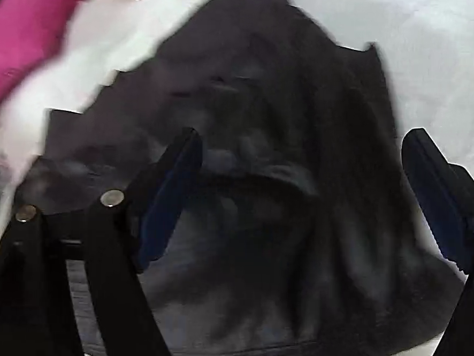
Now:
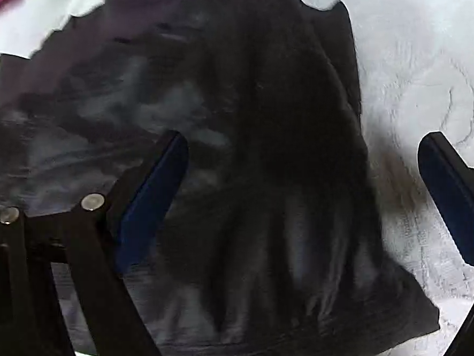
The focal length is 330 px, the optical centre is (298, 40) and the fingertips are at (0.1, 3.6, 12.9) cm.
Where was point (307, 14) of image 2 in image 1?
[343, 55]
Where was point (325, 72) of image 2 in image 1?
[361, 104]
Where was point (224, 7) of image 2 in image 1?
[271, 58]
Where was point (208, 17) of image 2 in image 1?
[258, 68]
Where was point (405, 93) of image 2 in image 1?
[435, 116]
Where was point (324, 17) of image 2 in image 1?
[360, 58]
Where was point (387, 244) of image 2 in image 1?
[423, 242]
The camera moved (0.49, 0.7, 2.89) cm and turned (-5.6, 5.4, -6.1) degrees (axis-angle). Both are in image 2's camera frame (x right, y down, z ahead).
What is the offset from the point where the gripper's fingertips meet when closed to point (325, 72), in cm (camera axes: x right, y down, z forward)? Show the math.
Same point in image 1: (361, 104)
Lens distortion: small
Corrected for the turn = (361, 104) rotated by (5.6, -5.4, 6.1) degrees = (323, 75)
Disparity in y = 75 - 72 = 3 px, too small to triangulate
Depth by eye ≈ 15.3 cm
Right of the camera = (x - centre x) × depth / focal length = (325 - 298) × 15.3 / 330 = 1.3 cm
Down from the camera = (y - centre y) × depth / focal length = (72 - 40) × 15.3 / 330 = 1.5 cm
From the fingertips = (right, down, depth) - fingertips = (1.3, 1.5, 15.3) - (0.1, 3.6, 12.9) = (1.2, -2.1, 2.4) cm
Between the fingers? no
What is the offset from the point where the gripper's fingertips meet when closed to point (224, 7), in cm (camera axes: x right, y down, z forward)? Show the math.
Same point in image 1: (271, 58)
Lens distortion: too large to triangulate
Depth by eye ≈ 19.7 cm
Right of the camera = (x - centre x) × depth / focal length = (224 - 298) × 19.7 / 330 = -4.4 cm
Down from the camera = (y - centre y) × depth / focal length = (7 - 40) × 19.7 / 330 = -2.0 cm
From the fingertips = (right, down, depth) - fingertips = (-4.4, -2.0, 19.7) - (0.1, 3.6, 12.9) = (-4.5, -5.6, 6.8) cm
Between the fingers? no
